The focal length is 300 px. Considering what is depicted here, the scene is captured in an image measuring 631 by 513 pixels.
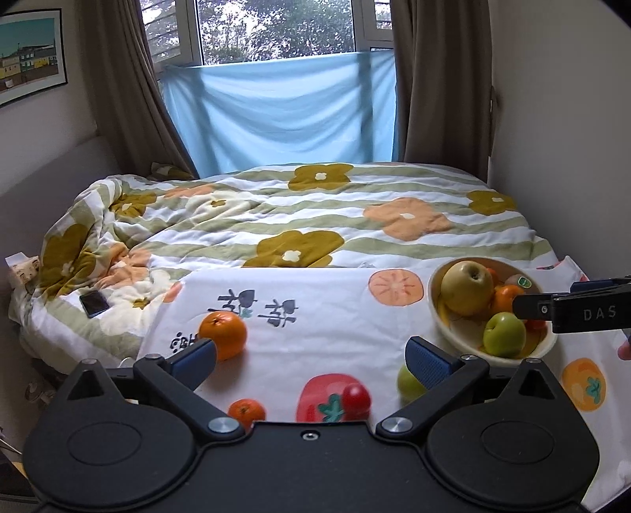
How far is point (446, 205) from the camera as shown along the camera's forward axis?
3.266ft

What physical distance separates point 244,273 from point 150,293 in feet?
1.531

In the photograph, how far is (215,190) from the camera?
1.209 meters

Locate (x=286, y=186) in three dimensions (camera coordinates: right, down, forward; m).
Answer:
(-0.101, -0.379, 1.229)

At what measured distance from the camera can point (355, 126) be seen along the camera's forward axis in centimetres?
150.7

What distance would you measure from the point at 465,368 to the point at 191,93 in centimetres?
183.6

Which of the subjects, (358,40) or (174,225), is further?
(358,40)

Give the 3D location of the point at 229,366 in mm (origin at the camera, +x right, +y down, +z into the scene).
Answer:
(-99, 113, 339)

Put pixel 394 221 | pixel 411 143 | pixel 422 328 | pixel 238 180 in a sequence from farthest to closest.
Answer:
pixel 411 143 → pixel 238 180 → pixel 394 221 → pixel 422 328

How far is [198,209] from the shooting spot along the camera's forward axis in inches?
43.24

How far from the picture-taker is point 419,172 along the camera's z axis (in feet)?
3.940

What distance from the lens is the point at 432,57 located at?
3.453ft

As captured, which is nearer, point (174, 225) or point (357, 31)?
point (174, 225)

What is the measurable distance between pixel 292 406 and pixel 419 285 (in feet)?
0.843

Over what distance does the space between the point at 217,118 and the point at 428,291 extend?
63.30 inches

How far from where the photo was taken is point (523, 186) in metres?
1.035

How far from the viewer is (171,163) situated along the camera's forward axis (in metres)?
1.582

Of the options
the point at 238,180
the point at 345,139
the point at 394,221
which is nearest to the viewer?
the point at 394,221

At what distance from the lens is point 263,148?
5.207ft

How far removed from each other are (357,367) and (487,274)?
20.6 cm

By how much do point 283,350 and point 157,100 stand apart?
1653 millimetres

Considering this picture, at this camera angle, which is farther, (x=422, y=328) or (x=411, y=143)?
(x=411, y=143)

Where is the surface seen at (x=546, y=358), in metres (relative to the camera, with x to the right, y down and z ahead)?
(0.313, 0.112, 0.286)
